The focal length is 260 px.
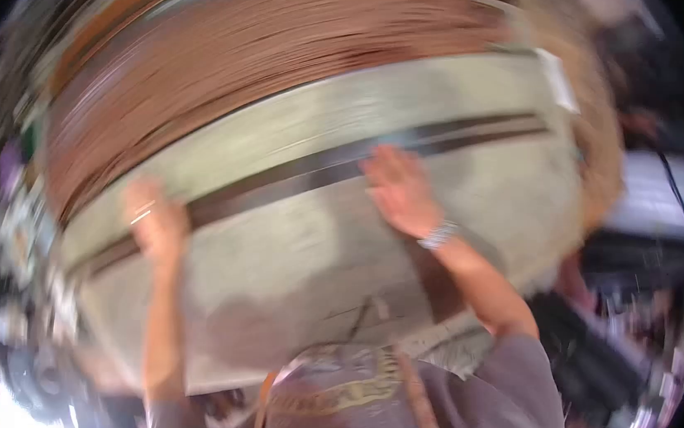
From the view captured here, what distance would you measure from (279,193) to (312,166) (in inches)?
3.06

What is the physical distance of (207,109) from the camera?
39.2 centimetres

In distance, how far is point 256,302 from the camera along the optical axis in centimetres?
46.4

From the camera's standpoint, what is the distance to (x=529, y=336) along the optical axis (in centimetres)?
25.3

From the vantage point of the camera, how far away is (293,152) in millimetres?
447

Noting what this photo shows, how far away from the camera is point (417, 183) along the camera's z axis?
17.22 inches

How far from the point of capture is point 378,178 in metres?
0.43

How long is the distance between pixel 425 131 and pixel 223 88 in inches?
15.33

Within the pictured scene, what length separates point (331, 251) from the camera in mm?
463

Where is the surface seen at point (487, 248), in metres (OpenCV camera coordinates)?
(0.316, 0.069, 0.481)

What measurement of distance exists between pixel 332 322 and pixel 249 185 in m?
0.32

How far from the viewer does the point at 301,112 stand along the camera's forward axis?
436 millimetres

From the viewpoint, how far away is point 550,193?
483mm

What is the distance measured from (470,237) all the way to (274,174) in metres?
0.40

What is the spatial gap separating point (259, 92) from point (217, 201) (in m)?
0.22

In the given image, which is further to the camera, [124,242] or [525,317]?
[124,242]

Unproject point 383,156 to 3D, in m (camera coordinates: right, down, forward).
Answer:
(0.074, -0.102, 0.441)

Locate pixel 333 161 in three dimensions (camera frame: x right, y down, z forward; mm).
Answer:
(-16, -96, 458)

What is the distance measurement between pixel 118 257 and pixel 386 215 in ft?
1.84
